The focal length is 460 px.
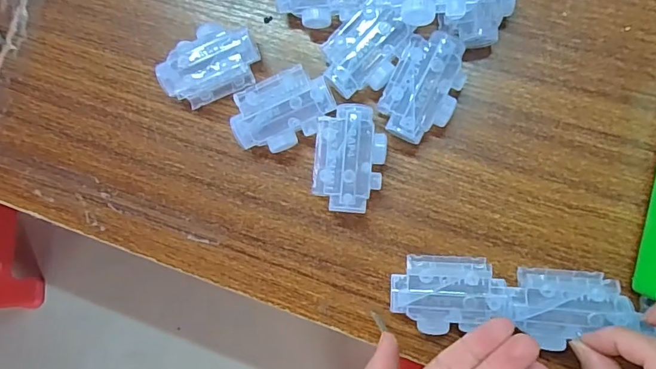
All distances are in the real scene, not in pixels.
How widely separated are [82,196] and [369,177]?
0.218 m

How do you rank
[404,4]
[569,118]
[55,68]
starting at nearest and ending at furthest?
[404,4]
[569,118]
[55,68]

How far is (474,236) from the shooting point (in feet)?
1.001

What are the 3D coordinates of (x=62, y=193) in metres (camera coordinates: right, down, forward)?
(-0.202, 0.007, 0.349)

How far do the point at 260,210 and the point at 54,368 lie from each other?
1019 millimetres

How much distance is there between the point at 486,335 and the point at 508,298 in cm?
3.6

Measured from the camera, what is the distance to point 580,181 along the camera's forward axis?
297mm

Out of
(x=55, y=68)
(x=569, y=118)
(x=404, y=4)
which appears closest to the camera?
(x=404, y=4)

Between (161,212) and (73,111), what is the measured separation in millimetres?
105

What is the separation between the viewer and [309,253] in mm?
321

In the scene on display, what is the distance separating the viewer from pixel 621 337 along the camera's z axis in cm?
24.1

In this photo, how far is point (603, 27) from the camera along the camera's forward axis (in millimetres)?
299

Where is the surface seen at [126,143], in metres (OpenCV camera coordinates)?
(-0.151, -0.031, 0.345)

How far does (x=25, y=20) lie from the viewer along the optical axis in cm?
35.9

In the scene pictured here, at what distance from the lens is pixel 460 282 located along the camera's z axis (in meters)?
0.281

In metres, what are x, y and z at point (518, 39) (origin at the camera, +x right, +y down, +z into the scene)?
(0.127, -0.097, 0.307)

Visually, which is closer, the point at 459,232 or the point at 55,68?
the point at 459,232

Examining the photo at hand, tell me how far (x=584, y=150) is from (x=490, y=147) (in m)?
0.058

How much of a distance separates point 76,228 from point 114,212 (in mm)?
31

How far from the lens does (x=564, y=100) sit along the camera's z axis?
0.302 meters

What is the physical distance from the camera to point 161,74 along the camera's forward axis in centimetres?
31.5

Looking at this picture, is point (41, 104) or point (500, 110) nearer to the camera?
point (500, 110)
